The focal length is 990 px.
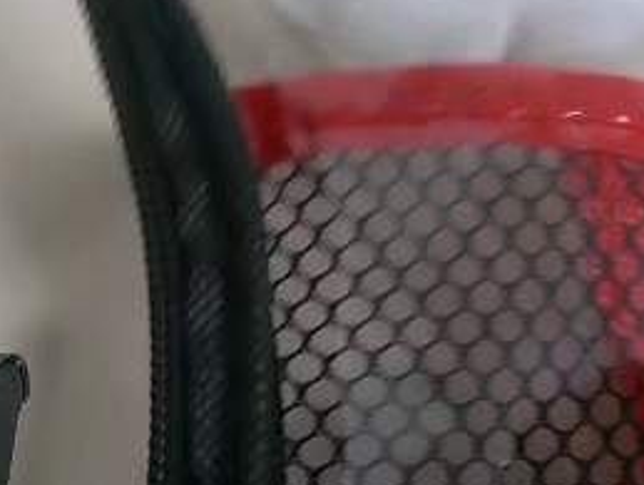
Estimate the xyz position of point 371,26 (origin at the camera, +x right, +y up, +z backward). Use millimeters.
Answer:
(6, 25, -118)

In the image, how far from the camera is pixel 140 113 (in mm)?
99

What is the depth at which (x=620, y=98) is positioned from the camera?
11.5 centimetres

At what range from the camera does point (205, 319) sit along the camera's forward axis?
93 mm

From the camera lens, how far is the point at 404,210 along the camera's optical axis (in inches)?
4.20

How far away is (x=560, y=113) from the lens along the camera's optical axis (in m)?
0.11

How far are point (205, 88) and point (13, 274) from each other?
0.03 metres

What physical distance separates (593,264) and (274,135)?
0.122 ft

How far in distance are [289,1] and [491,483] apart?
0.199 ft

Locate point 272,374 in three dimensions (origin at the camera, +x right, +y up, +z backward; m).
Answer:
(-0.005, -0.013, -0.094)

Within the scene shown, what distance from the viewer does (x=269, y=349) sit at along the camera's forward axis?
9.5cm

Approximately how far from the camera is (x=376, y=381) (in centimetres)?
10.0

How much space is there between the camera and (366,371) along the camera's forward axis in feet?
0.33

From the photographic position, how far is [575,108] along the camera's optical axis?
0.11 m

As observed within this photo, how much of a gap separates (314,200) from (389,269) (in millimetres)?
11

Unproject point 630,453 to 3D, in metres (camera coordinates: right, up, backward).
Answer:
(0.032, -0.022, -0.101)
